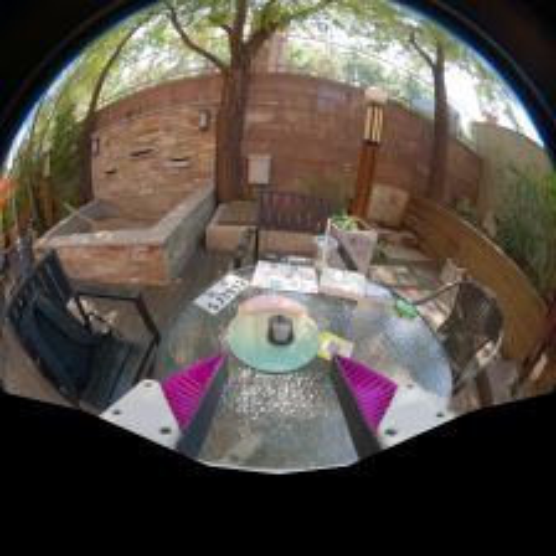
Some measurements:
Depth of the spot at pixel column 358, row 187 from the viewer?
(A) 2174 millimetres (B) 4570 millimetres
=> A
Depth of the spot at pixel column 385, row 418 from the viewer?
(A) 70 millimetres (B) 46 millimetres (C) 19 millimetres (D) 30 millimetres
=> A
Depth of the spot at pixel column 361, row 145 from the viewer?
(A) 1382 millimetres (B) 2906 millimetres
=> B
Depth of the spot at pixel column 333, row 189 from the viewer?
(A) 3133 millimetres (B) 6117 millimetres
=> A
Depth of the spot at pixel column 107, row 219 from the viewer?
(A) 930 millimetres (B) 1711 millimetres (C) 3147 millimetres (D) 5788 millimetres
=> C
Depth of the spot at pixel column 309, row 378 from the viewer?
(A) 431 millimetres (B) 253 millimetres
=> A
